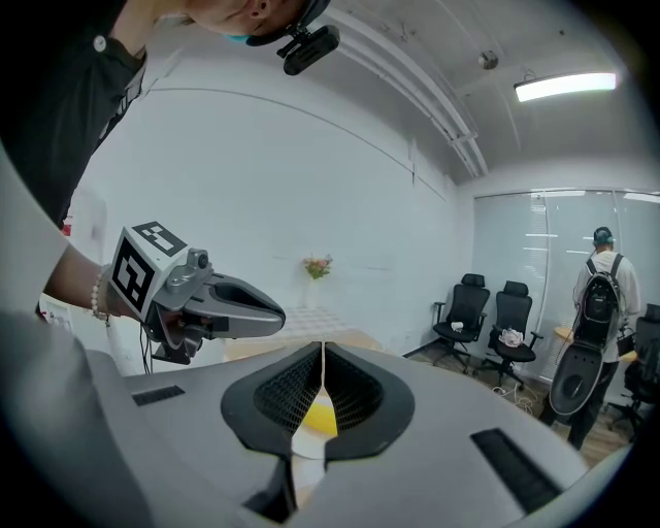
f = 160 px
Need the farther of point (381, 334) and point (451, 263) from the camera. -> point (451, 263)
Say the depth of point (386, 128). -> roughly 4.0 feet
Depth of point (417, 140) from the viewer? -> roughly 4.7 feet
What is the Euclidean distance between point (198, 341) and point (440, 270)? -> roughly 7.7 feet
